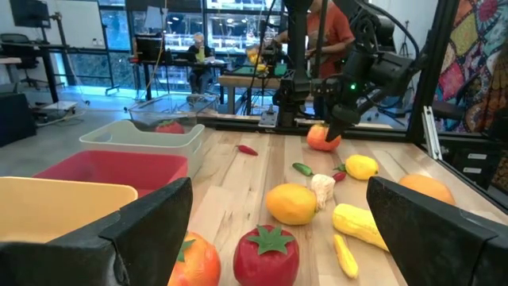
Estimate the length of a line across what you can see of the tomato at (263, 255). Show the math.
True size ≈ 6.2 cm
Edge pixels: (234, 255), (298, 255)
Size in pixels = 298 - 234 = 64 px
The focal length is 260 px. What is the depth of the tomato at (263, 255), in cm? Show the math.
Depth = focal length * true size / size in pixels = 260 * 6.2 / 64 = 25.2 cm
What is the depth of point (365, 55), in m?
0.510
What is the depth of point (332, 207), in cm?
41.4
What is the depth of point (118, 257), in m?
0.060
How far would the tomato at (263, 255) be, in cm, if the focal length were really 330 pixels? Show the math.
Depth = focal length * true size / size in pixels = 330 * 6.2 / 64 = 32.0 cm
